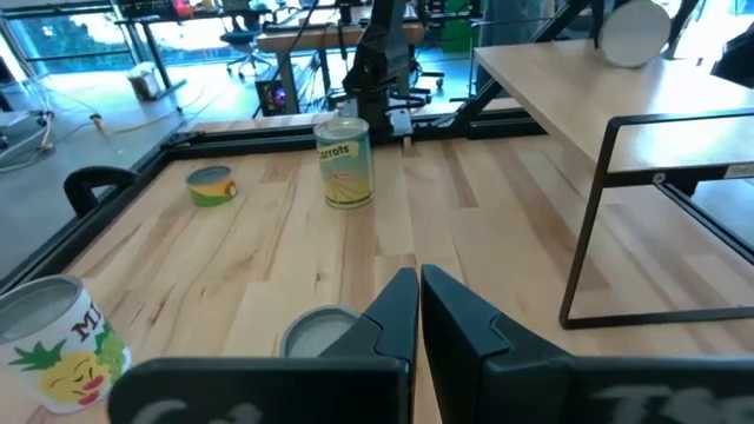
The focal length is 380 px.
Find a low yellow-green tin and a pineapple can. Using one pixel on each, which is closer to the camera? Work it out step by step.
Low yellow-green tin: at (210, 185), depth ≈ 51.6 cm
Pineapple can: at (53, 343), depth ≈ 25.7 cm
Comparison: 25.7 < 51.6
Closer to the camera: pineapple can
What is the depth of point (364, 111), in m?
0.633
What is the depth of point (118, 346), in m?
0.307
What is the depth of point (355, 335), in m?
0.066
